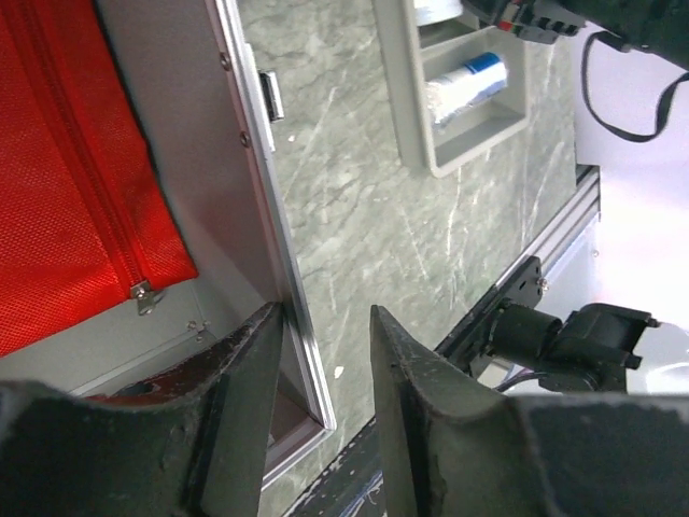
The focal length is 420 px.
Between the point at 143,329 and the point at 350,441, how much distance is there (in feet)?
0.711

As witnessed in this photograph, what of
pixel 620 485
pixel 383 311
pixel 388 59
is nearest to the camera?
pixel 620 485

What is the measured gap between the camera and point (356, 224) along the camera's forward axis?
1.024 ft

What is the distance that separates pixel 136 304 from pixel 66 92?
0.103 meters

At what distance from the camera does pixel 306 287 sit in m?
0.294

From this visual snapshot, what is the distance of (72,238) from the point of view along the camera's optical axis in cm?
19.3

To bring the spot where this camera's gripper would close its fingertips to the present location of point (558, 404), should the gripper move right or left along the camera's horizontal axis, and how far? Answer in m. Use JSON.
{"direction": "right", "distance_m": 0.016}

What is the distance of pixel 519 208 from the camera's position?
0.470 metres

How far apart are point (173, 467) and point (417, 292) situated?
331 mm

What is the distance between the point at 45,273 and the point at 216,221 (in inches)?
3.65

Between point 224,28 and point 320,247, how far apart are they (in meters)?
0.197

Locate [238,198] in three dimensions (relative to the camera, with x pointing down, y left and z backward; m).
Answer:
(-0.020, 0.034, -0.136)

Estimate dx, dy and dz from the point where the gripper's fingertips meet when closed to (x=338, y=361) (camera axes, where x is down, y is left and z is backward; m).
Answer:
(0.060, 0.005, -0.183)

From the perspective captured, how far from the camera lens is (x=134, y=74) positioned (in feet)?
0.579

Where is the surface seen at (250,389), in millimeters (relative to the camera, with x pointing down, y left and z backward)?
(30, 22, -100)

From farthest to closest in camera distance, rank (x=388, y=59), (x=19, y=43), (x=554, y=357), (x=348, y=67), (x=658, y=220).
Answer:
(x=658, y=220) > (x=554, y=357) > (x=388, y=59) > (x=348, y=67) > (x=19, y=43)

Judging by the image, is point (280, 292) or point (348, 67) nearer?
point (280, 292)

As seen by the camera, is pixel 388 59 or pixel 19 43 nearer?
pixel 19 43

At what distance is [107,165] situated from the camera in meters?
0.194

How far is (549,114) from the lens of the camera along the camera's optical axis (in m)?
0.470

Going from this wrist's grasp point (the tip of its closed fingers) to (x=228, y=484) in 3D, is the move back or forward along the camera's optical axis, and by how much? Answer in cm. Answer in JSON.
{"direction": "back", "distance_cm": 6.5}

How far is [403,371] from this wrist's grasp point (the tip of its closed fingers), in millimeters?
64

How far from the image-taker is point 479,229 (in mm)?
425

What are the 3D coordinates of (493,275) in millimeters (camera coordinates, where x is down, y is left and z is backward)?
(15, -166, -464)

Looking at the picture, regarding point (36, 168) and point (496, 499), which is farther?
point (36, 168)

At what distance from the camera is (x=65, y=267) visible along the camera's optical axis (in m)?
0.193

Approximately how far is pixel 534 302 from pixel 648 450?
21.37 inches
